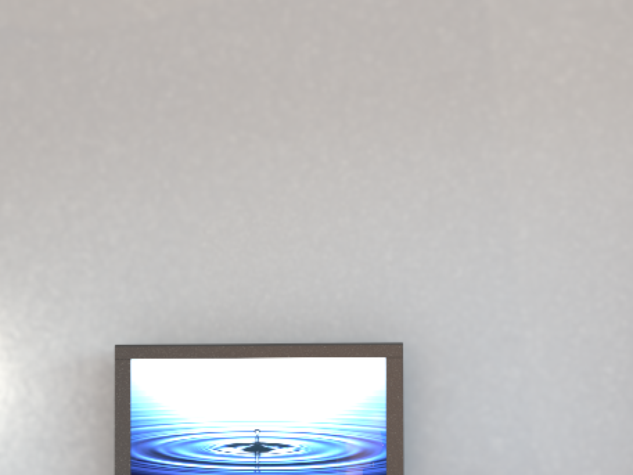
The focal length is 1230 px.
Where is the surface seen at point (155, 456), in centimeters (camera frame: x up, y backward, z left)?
(-103, -568, 75)

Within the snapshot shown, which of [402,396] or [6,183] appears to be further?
[6,183]

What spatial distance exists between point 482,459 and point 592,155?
1520mm

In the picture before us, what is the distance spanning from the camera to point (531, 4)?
604cm

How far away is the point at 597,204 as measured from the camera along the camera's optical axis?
19.3ft

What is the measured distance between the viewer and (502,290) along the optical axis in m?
5.87

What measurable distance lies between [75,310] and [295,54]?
1.66 meters

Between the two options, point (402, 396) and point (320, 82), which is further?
point (320, 82)

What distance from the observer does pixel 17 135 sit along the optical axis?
6.19 m

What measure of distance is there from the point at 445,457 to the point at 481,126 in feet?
5.21

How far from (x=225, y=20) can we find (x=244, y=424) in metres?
2.00

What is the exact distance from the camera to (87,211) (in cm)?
610

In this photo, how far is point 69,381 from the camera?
19.7 feet

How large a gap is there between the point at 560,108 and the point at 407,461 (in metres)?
1.82

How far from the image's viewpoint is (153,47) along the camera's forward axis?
6.18 meters

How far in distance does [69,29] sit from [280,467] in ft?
8.00

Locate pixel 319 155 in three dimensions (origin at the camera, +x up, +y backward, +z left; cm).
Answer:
(39, -603, -1)

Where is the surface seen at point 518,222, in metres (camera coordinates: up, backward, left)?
(0.07, -5.91, -0.96)

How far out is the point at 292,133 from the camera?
6.06 m

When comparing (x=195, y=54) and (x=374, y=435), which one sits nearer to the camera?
(x=374, y=435)

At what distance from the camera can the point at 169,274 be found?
6024mm
